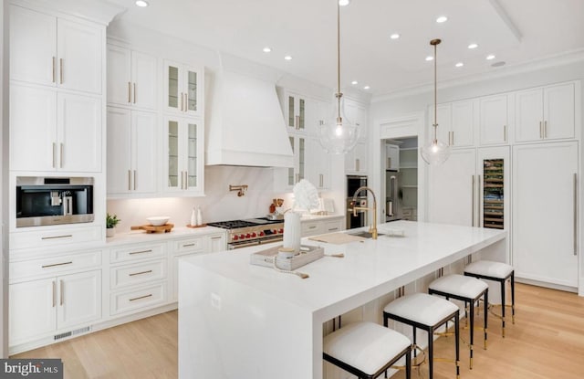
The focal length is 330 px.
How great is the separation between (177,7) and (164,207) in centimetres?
215

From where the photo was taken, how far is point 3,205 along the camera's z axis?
1.23 m

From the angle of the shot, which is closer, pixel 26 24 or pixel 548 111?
pixel 26 24

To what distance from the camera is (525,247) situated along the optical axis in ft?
14.7

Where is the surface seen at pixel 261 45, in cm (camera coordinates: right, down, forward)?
(-34, -162, 373)

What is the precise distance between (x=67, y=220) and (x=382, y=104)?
5.04 meters

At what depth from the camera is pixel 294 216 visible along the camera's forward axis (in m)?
1.99

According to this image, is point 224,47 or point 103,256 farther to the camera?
point 224,47

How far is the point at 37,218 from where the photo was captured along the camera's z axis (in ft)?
8.87

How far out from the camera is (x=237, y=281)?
5.48ft

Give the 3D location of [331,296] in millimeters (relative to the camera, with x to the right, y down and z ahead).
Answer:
(176, 474, 1480)

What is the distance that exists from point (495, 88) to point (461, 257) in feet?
10.8

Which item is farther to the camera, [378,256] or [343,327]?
[378,256]

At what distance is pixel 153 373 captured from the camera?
7.89ft

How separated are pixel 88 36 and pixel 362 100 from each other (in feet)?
14.0

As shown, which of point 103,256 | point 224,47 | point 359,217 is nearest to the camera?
point 103,256

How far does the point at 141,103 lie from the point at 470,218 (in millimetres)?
4618

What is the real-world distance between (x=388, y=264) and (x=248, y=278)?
0.89 m

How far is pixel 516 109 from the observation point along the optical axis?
449 cm

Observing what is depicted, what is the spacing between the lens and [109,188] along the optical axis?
321 cm

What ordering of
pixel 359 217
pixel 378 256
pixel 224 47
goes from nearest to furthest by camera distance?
pixel 378 256, pixel 224 47, pixel 359 217

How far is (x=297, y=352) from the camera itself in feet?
4.50

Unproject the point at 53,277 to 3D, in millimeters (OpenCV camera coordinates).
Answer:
(-1977, 726, 2760)
